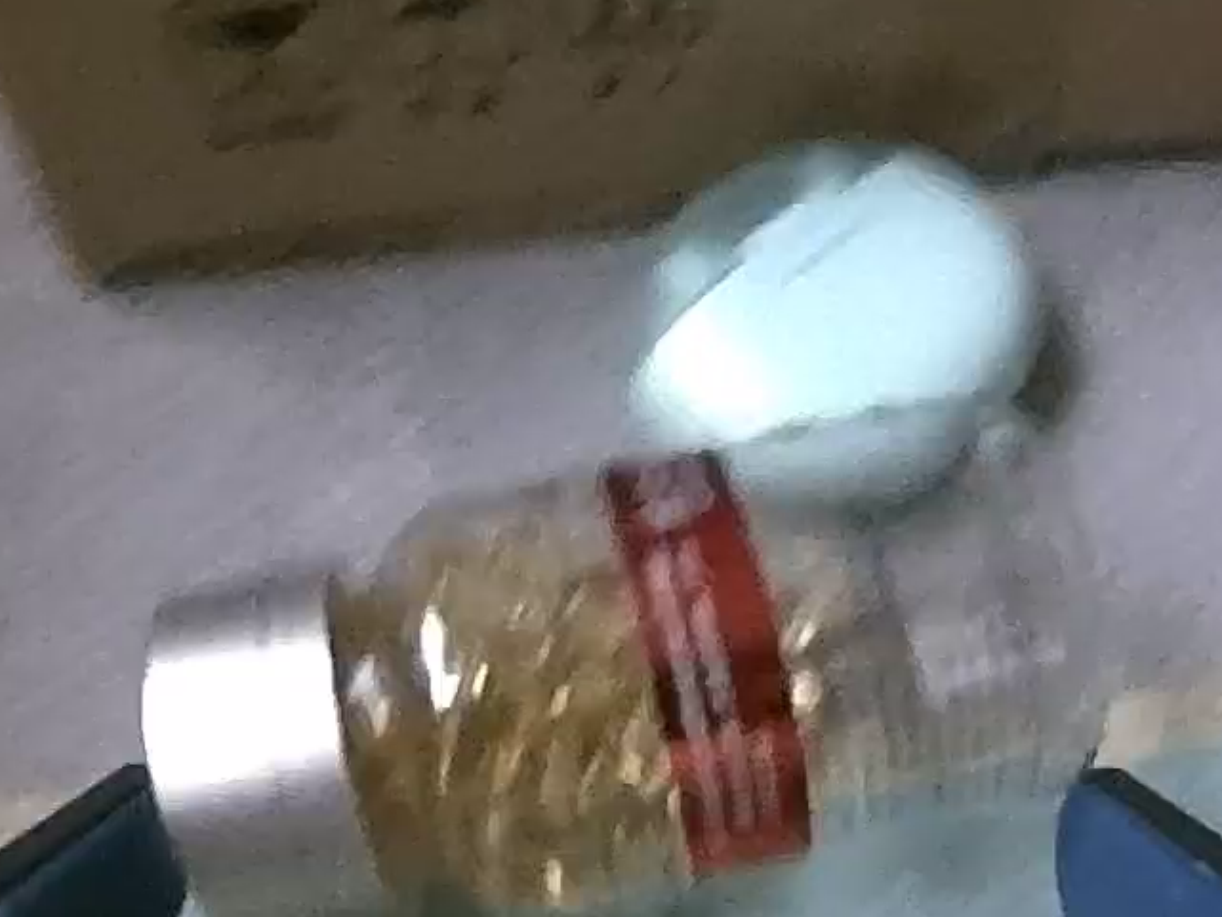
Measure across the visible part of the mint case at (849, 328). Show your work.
True span ≈ 5.2 cm
Endpoints: (646, 293), (1038, 361)
Span in the image = √((1038 − 646)² + (361 − 293)²) = 398 px
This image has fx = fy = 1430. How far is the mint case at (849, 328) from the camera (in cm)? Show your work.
Depth = focal length × true span / span in the image = 1430 × 5.2 / 398 = 18.7 cm
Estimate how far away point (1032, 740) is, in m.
0.132
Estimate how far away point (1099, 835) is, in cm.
12.7
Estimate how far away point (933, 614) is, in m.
0.133
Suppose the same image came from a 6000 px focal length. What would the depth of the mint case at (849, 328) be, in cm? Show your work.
Depth = focal length × true span / span in the image = 6000 × 5.2 / 398 = 78.4 cm
